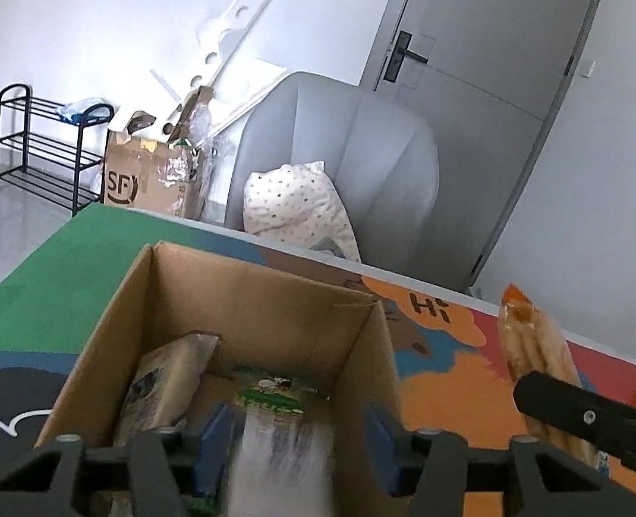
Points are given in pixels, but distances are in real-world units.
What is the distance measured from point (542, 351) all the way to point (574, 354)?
48.1cm

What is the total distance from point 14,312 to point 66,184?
76.06 inches

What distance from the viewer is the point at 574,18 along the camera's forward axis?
5.036ft

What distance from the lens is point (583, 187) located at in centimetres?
144.1

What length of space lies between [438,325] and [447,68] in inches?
62.20

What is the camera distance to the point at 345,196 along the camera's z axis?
3.536 feet

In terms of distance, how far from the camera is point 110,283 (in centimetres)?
37.8

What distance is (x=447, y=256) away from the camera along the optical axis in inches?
83.85

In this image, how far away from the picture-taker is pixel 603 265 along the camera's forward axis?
1230mm

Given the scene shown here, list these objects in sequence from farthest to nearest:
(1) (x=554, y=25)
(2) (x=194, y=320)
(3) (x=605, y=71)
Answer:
(1) (x=554, y=25)
(3) (x=605, y=71)
(2) (x=194, y=320)

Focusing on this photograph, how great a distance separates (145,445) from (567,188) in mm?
1826

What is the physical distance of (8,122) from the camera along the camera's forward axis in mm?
1857

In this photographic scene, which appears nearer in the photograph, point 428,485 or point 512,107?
point 428,485

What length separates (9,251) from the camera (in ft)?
4.785

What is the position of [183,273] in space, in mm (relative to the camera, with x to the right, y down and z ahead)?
(-86, 9, 278)

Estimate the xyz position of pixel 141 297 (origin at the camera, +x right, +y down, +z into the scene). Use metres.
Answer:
(-0.109, 0.023, 0.259)

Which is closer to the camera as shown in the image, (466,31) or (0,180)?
(466,31)

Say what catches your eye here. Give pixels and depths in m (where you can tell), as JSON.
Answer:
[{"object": "table", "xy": [6, 337], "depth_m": 0.279}, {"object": "open cardboard box", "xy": [243, 301], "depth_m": 0.286}, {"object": "blurred white snack packet", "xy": [282, 467]}, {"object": "grey armchair", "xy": [350, 158], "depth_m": 1.063}]
